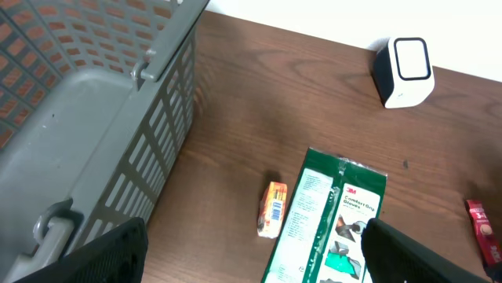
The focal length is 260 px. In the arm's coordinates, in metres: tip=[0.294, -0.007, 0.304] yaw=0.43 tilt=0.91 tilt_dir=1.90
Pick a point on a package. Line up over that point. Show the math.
Package: pixel (272, 203)
Going straight down, the gripper lands at: (221, 254)
Offset right in the image ≈ 0.067 m
Offset up in the image ≈ 0.066 m
Image right, in the arm's axes = (cos(yaw), sin(yaw)) = (cos(0.43), sin(0.43)) = (0.909, 0.417)
Image up, in the arm's axes = (-sin(yaw), cos(yaw)) = (-0.417, 0.909)
Move = offset right × image right + offset up × image up = 0.067 × (0.909, 0.417) + 0.066 × (-0.417, 0.909) = (0.033, 0.088) m
Goal = tip + move = (0.294, -0.007) + (0.033, 0.088) = (0.327, 0.081) m
Distance to move = √(0.033² + 0.088²) = 0.094 m
Already lined up (within 0.02 m)? 0.094 ≥ 0.02, so no
